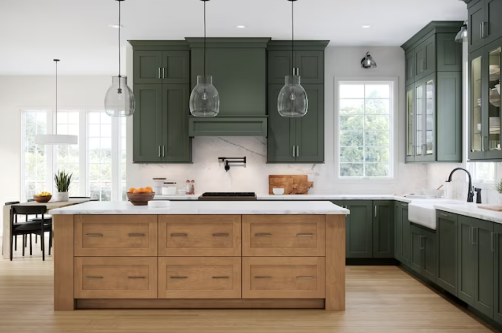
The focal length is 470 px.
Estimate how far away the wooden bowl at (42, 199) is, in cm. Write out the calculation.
Edge pixels: (33, 197), (51, 197)
Physical size: about 26.2 cm
Size in pixels = 51 - 33 = 18 px
Distance from the camera = focal length * physical size / size in pixels = 470 * 26.2 / 18 = 684.1 cm
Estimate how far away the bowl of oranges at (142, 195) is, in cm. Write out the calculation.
Edge pixels: (127, 196), (154, 194)
Physical size: about 25.1 cm
Size in pixels = sqrt((154 - 127)^2 + (196 - 194)^2) = 27 px
Distance from the camera = focal length * physical size / size in pixels = 470 * 25.1 / 27 = 436.9 cm
